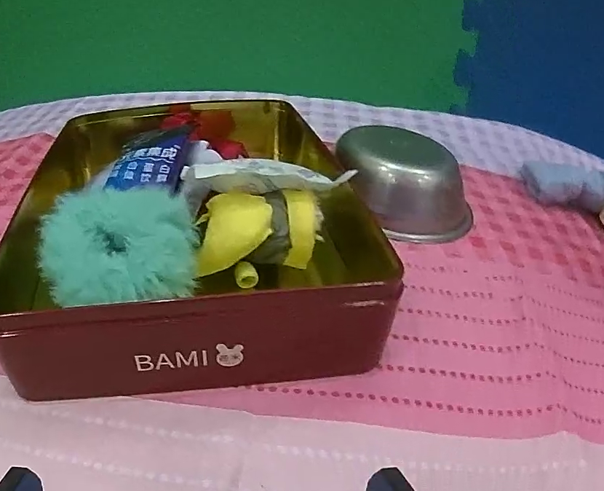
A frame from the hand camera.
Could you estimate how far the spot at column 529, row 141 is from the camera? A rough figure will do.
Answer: 51 cm
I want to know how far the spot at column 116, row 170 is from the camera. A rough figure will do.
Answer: 26 cm
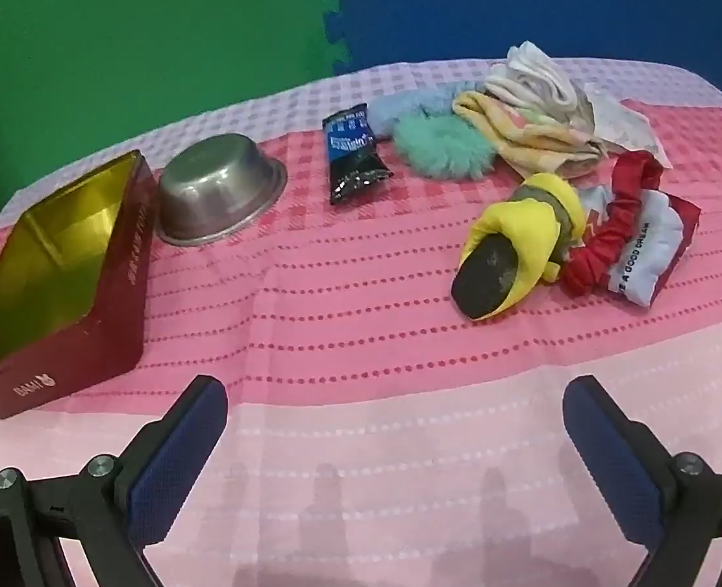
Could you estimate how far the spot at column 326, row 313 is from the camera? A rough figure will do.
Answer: 23 cm
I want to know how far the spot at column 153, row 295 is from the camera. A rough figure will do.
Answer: 28 cm
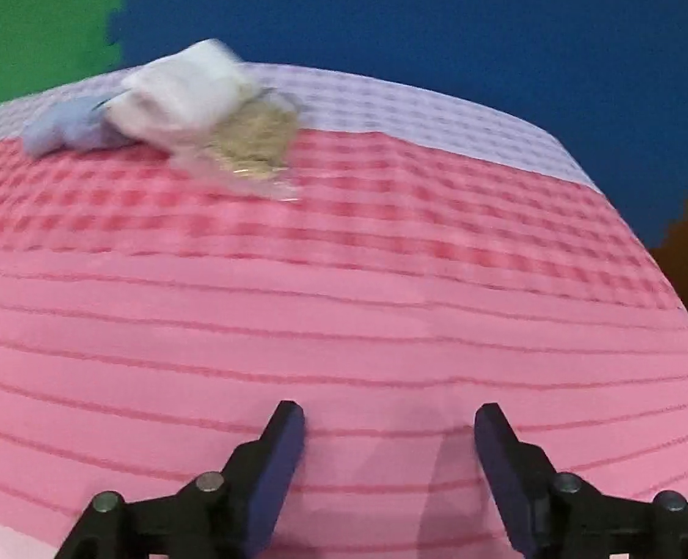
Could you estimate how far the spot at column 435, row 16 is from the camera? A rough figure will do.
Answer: 34 cm
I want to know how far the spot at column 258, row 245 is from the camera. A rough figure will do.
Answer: 18 cm
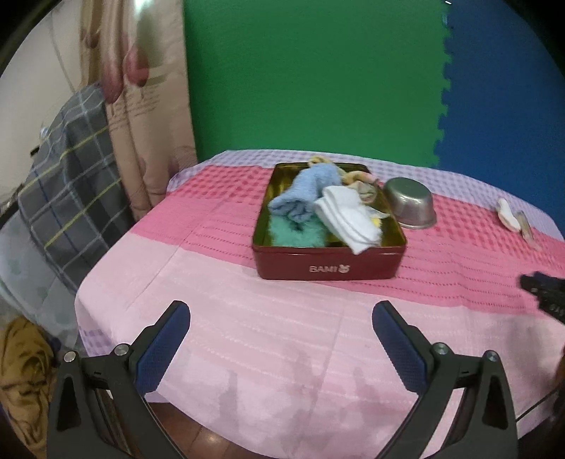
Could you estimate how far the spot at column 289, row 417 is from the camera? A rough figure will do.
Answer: 13 cm
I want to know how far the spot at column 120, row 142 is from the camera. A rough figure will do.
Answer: 41 cm
